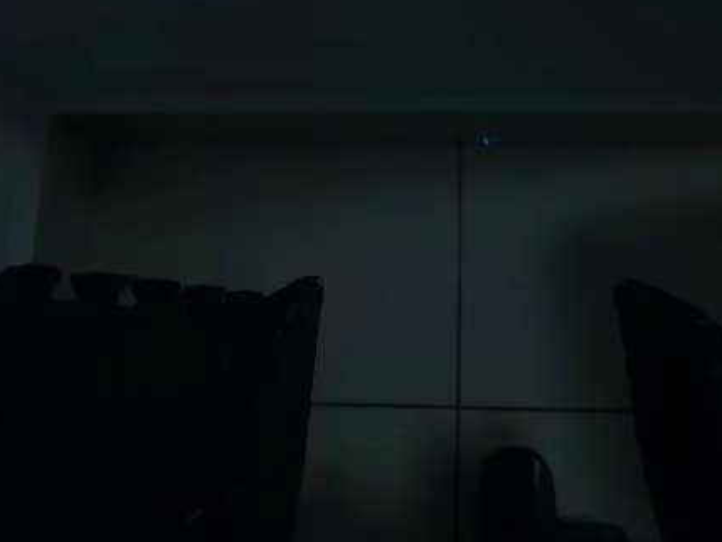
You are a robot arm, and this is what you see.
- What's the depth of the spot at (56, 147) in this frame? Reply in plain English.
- Relative to the camera, the spot at (56, 147) sits at a depth of 73.1 centimeters.
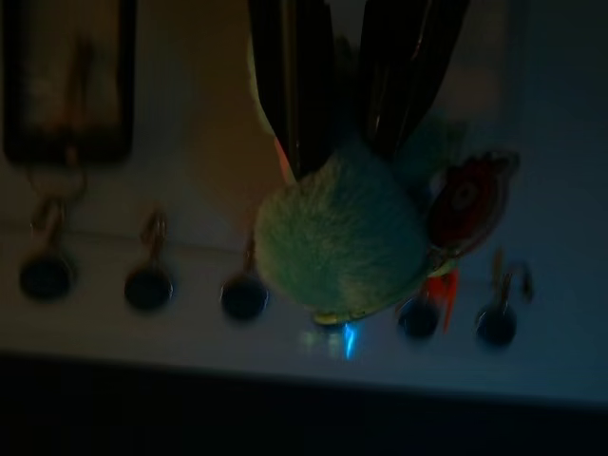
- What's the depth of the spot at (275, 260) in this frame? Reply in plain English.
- Relative to the camera, the spot at (275, 260) sits at a depth of 9.3 centimeters.
